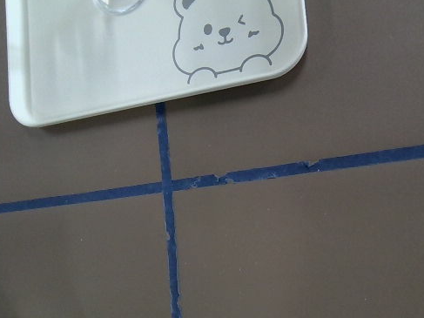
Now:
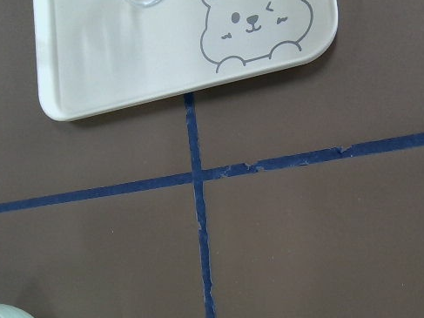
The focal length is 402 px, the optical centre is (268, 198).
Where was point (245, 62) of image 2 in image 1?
[216, 74]
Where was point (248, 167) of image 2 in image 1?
[217, 179]
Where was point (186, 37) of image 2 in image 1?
[159, 47]
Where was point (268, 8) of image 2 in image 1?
[240, 21]
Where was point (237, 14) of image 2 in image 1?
[209, 26]
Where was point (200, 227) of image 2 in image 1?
[169, 238]
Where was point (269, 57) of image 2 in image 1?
[240, 69]
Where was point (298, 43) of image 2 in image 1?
[268, 57]
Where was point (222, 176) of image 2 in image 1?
[192, 187]
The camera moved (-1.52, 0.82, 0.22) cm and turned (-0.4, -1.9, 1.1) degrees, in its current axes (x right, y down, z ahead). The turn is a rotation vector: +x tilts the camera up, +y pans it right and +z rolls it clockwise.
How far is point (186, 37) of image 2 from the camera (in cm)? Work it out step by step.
Same point in image 1: (159, 47)
Lens distortion: small
Without the rotation = (159, 47) rotated by (0.4, 1.9, -1.1) degrees = (170, 47)
Shift in x = 170 - 186 = -16 px
Pixels from centre = 170 - 268 = -98 px
Depth = (focal length * move right - pixels from centre * move ahead) / shift = (402 * (-1.52) - (-98) * 0.22) / (-16) = (-611.04 - (-21.56)) / (-16) = -589.48 / (-16) = 36.8 cm
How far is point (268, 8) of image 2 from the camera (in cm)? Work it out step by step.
Same point in image 1: (240, 21)
Lens distortion: small
Without the rotation = (240, 21) rotated by (0.4, 1.9, -1.1) degrees = (250, 18)
Shift in x = 250 - 268 = -18 px
Pixels from centre = 250 - 268 = -18 px
Depth = (focal length * move right - pixels from centre * move ahead) / shift = (402 * (-1.52) - (-18) * 0.22) / (-18) = (-611.04 - (-3.96)) / (-18) = -607.08 / (-18) = 33.7 cm
